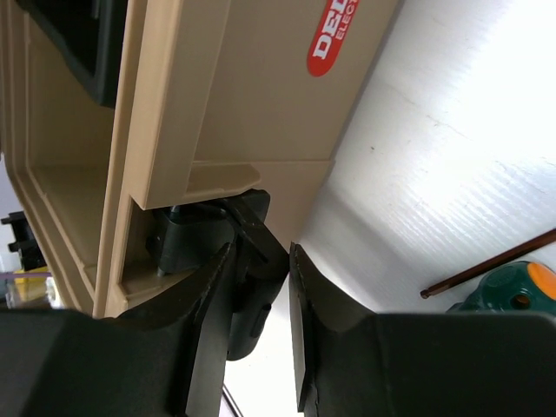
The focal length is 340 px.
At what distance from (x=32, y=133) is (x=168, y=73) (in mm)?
272

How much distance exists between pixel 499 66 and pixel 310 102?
10.6 centimetres

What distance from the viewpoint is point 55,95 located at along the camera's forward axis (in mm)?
295

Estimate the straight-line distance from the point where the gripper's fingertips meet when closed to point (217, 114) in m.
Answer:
0.064

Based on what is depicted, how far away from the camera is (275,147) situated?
0.199 m

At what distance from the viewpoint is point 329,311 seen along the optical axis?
0.256 ft

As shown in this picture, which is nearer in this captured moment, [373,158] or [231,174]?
[231,174]

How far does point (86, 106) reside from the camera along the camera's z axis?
1.027 feet

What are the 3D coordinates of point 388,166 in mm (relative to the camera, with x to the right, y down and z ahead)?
(78, -33, 239)

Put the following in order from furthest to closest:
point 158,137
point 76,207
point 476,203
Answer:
point 76,207, point 476,203, point 158,137

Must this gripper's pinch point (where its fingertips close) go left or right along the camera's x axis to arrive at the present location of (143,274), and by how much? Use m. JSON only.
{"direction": "left", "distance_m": 0.058}

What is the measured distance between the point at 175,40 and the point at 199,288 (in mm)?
73

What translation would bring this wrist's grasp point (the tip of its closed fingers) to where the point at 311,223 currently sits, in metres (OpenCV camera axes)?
(0.035, -0.008, 0.145)

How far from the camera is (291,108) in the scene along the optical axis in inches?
7.47

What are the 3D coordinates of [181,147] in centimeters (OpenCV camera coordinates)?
(-3.6, -2.4, 12.5)

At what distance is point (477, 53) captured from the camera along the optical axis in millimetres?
194

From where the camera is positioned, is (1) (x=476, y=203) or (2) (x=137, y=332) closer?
(2) (x=137, y=332)

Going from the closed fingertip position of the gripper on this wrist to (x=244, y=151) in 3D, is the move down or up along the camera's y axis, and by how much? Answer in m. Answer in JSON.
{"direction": "up", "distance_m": 0.049}

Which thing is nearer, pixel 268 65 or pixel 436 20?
pixel 268 65

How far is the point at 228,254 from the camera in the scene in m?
0.129

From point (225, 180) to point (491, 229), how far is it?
15.8cm

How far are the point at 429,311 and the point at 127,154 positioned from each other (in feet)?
0.694

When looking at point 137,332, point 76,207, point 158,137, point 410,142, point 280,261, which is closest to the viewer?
point 137,332

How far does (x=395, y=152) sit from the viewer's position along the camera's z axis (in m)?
0.235

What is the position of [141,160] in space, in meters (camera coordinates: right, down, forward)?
(-0.049, -0.019, 0.122)

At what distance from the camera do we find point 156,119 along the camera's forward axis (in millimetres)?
112

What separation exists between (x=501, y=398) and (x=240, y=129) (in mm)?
154
